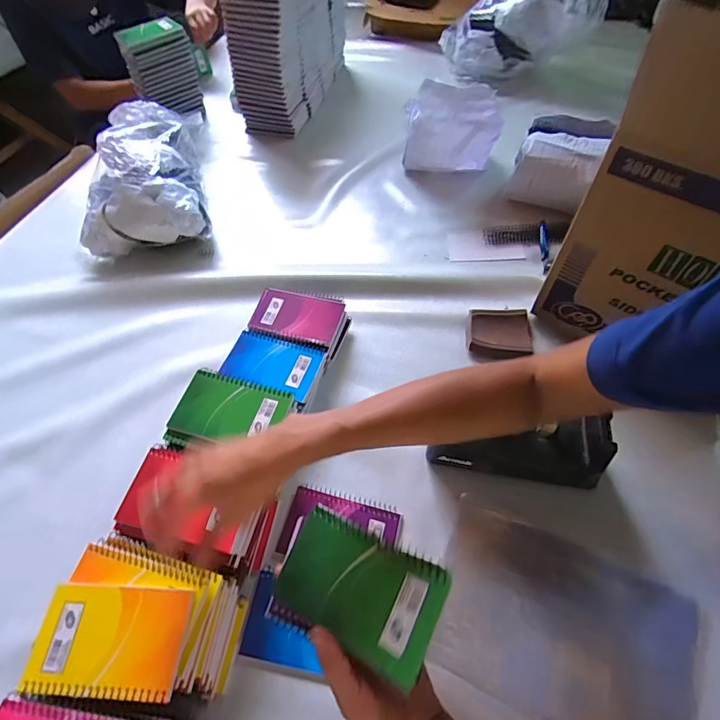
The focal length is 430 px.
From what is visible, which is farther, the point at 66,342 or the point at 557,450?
the point at 66,342

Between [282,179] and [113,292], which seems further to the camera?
[282,179]

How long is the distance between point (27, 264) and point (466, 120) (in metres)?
0.873

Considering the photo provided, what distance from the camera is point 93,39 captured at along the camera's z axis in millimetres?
1213

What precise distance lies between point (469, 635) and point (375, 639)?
0.185 metres

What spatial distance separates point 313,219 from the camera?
0.902 meters

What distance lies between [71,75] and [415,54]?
3.192 ft

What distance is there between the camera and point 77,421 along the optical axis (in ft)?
2.014

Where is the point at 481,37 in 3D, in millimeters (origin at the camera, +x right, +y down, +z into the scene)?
(307, -818, 1084)

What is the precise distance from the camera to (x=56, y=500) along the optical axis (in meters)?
0.546

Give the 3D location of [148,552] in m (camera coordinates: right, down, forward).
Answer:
(-0.209, 0.190, 0.428)

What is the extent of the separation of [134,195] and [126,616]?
2.144 feet

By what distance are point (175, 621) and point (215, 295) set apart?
1.636 ft

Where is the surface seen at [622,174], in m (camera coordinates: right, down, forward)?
(0.279, -0.198, 0.463)

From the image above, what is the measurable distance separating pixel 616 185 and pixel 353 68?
1059mm

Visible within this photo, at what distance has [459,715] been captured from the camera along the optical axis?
0.424 m

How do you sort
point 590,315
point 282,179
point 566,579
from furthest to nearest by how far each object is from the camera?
1. point 282,179
2. point 590,315
3. point 566,579

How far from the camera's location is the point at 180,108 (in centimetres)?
105.7

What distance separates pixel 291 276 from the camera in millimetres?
733

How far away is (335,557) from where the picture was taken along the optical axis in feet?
1.200

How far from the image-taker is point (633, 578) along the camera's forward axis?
478 mm

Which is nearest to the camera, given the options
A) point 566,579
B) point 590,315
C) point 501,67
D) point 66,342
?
point 566,579

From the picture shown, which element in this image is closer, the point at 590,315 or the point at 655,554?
the point at 655,554
